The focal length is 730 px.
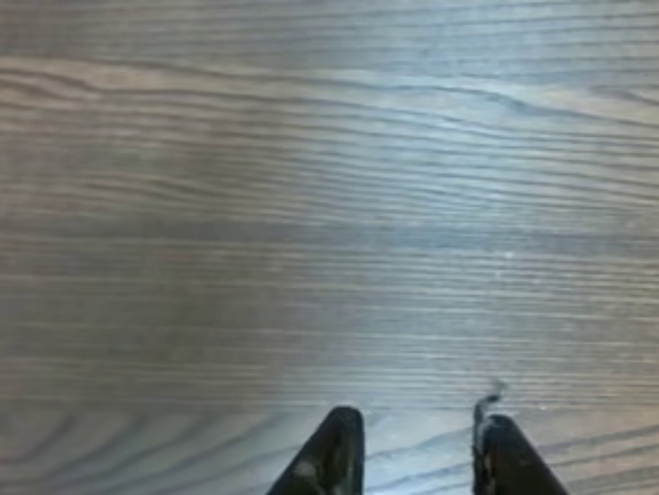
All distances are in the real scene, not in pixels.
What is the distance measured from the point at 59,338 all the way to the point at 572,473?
10.11 inches

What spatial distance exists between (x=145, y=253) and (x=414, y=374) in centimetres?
13.9

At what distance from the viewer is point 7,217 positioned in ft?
1.140

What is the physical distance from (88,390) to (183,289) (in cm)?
6.3

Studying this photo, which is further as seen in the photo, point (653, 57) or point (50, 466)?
point (50, 466)

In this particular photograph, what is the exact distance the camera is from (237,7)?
33.5cm

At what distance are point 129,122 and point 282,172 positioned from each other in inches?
2.82

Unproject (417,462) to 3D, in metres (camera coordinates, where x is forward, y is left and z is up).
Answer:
(0.367, -0.044, -0.105)

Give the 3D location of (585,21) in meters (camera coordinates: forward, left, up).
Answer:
(0.336, -0.125, 0.110)

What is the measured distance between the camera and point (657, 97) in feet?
1.120

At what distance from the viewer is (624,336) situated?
359 mm

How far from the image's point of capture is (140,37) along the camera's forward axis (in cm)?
33.6

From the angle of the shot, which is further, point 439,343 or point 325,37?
point 439,343

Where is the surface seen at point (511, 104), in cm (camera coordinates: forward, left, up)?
(34.2, -8.8, 6.9)

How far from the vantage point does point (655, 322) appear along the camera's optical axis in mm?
358

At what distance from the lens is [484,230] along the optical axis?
1.149 feet

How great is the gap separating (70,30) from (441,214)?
18.7 cm

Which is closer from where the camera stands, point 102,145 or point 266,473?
point 102,145

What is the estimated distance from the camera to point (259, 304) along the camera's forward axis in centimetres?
35.4

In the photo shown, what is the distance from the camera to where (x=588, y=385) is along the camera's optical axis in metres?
0.362

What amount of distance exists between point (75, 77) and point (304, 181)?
4.38 inches
